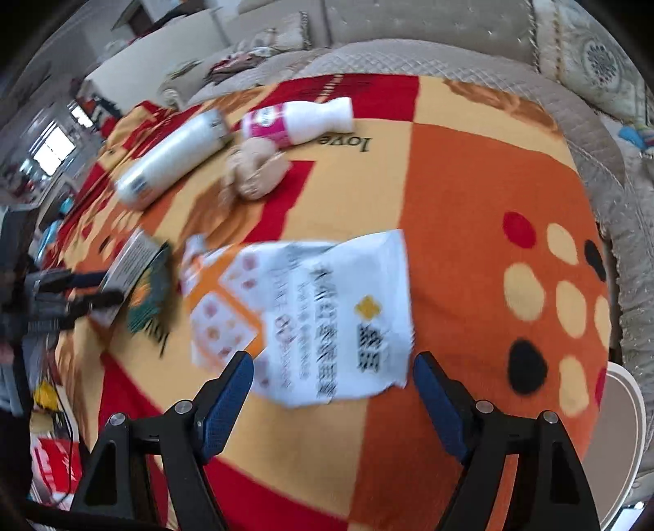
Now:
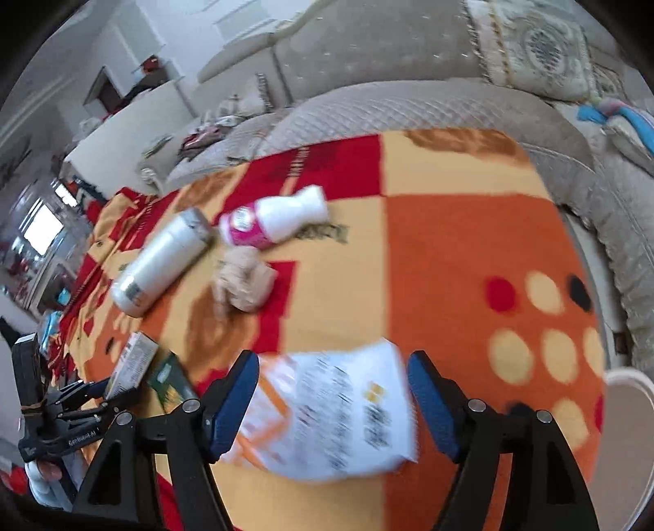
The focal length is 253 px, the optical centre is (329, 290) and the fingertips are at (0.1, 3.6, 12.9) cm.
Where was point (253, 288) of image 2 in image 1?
[265, 175]
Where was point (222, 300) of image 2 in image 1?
[229, 185]
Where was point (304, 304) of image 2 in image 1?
[314, 199]
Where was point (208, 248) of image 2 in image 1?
[223, 148]
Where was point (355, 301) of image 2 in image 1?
[369, 202]
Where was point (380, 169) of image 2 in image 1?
[415, 102]
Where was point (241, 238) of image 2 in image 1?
[262, 133]
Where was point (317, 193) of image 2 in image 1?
[348, 102]
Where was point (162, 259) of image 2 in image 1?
[174, 153]
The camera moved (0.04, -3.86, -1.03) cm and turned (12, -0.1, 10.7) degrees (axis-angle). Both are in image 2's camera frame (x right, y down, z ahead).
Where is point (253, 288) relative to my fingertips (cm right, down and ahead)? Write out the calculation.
In image 1: (265, 175)
Lens distortion: too large to triangulate
Estimated depth ≈ 20.5 cm
Right of the camera ≈ -6.3 cm
Down from the camera ≈ -0.1 cm
Offset = (right, down, depth) - fingertips = (-6.3, -0.1, 20.5) - (0.1, 3.6, 12.9) = (-6.4, -3.7, 7.6) cm
Between the fingers? no
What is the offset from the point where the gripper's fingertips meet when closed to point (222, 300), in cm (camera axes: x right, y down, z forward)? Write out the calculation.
In image 1: (229, 185)
Lens distortion: too large to triangulate
Estimated depth ≈ 19.9 cm
Right of the camera ≈ -9.0 cm
Down from the camera ≈ 0.9 cm
Offset = (right, down, depth) - fingertips = (-9.0, 0.9, 19.9) - (0.1, 3.6, 12.9) = (-9.1, -2.7, 7.0) cm
Between the fingers? no
